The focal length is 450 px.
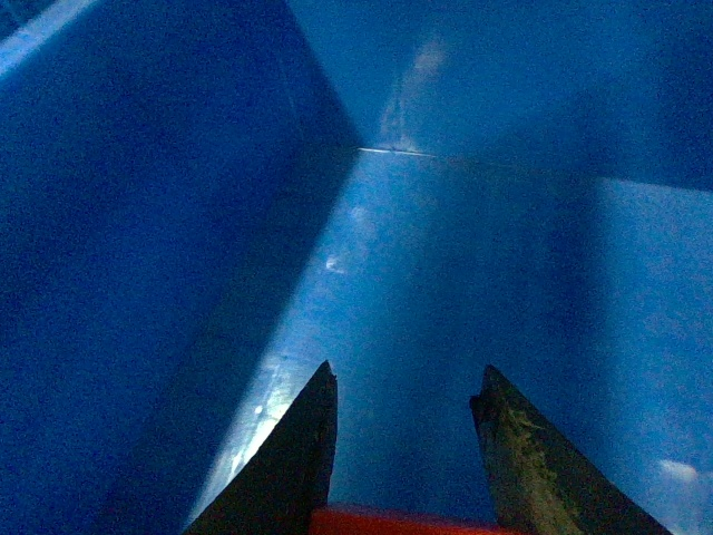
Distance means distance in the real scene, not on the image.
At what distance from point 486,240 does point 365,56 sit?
14.6 cm

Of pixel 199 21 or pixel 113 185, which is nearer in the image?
pixel 113 185

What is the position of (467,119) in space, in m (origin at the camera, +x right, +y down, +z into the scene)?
(0.070, -0.110, 0.311)

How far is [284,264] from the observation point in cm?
30.0

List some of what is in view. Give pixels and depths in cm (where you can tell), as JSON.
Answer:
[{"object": "tub floor", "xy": [446, 246], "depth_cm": 29.5}, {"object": "block", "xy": [401, 522]}]

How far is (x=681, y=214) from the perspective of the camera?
286 mm

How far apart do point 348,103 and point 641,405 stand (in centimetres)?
26.8

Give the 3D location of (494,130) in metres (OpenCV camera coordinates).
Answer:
(0.088, -0.102, 0.312)

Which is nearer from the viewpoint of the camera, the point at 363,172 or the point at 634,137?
the point at 634,137

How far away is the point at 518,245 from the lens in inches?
11.38

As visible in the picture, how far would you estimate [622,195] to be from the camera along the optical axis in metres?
0.30

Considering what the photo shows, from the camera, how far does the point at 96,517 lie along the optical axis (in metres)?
0.22

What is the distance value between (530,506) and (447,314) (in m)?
0.20

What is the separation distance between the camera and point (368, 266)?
29.2 centimetres

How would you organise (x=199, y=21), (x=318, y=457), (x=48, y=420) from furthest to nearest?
1. (x=199, y=21)
2. (x=48, y=420)
3. (x=318, y=457)

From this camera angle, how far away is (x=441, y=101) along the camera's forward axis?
0.31 meters

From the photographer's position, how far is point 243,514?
0.06 m

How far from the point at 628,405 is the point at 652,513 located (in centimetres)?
4.9
